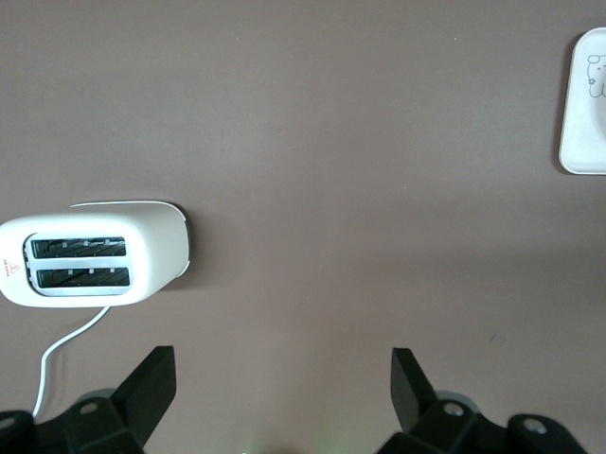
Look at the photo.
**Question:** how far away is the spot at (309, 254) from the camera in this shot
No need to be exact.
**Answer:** 64cm

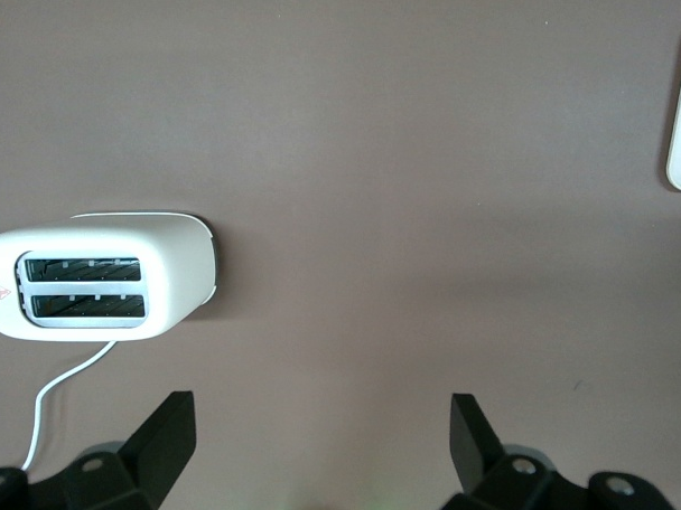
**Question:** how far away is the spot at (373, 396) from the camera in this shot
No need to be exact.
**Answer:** 66cm

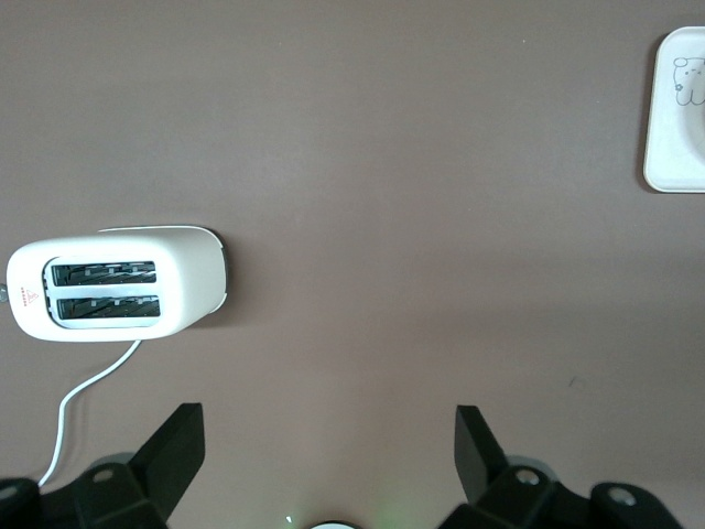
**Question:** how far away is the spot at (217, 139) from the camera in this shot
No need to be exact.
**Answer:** 63cm

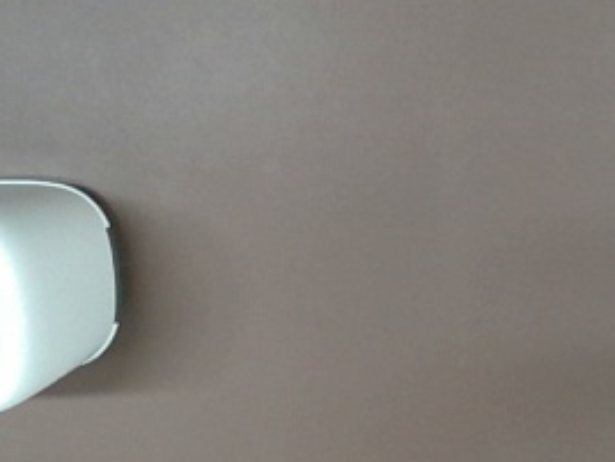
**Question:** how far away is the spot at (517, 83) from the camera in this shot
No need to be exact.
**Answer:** 62cm

